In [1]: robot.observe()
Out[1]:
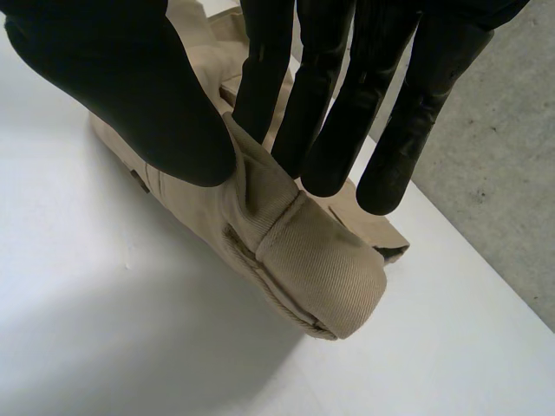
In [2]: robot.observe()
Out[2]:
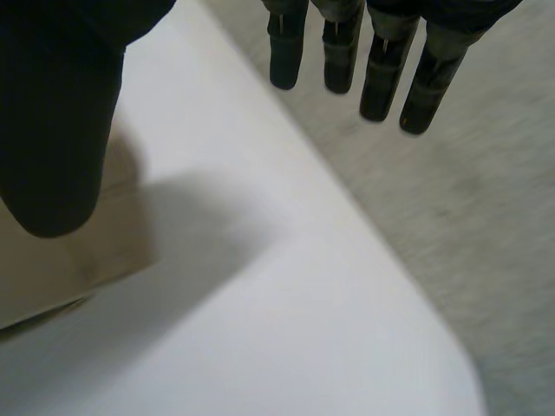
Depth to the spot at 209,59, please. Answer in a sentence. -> In camera coordinates, the spot at 209,59 has a depth of 47.2 centimeters.
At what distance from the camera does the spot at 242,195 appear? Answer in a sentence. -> From the lens, the spot at 242,195 is about 32.0 centimeters away.
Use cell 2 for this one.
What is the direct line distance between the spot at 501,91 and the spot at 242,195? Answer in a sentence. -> Taking depth into account, the spot at 501,91 and the spot at 242,195 are 40.8 centimeters apart.
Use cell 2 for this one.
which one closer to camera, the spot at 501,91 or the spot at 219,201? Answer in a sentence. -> Measured from the camera, the closer of the spot at 501,91 and the spot at 219,201 is the spot at 219,201.
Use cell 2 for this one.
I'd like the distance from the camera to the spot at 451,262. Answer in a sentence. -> The camera is separated from the spot at 451,262 by 55.0 centimeters.
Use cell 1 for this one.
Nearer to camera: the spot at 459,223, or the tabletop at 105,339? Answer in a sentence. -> Between the tabletop at 105,339 and the spot at 459,223, the nearer to the camera turns out to be the tabletop at 105,339.
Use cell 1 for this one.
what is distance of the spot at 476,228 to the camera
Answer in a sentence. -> The depth at the spot at 476,228 is 63.3 centimeters.
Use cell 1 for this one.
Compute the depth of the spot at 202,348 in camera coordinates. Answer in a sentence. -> The z-distance from the camera to the spot at 202,348 is 19.6 centimeters.
